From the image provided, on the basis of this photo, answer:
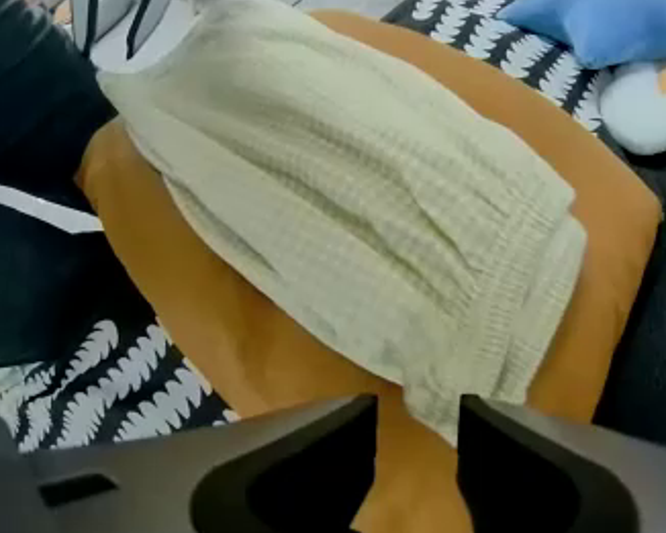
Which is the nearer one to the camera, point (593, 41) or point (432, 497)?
point (432, 497)

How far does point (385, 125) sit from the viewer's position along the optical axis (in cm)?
15.6

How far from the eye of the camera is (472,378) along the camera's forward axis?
0.403ft

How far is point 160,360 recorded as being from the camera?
1.008 ft

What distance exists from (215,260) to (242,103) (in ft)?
0.334

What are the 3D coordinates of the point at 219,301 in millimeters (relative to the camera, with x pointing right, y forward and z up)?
(-66, 182, -20)

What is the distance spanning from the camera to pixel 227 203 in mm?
176

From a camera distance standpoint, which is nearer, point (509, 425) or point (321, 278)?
point (509, 425)

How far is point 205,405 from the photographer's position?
278 millimetres

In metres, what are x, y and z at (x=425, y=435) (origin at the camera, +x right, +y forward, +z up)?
(0.042, 0.137, -0.085)

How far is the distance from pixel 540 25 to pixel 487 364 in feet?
1.792

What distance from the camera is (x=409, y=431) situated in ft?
0.458

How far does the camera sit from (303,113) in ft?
0.561

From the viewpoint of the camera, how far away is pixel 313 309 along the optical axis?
153 millimetres

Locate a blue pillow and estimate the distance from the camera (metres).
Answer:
(609,7), 0.213 metres

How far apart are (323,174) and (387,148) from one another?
3.6cm

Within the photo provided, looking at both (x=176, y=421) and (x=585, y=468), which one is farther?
(x=176, y=421)

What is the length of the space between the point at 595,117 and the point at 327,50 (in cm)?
35.9

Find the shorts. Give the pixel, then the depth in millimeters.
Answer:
(366, 180), 154 millimeters
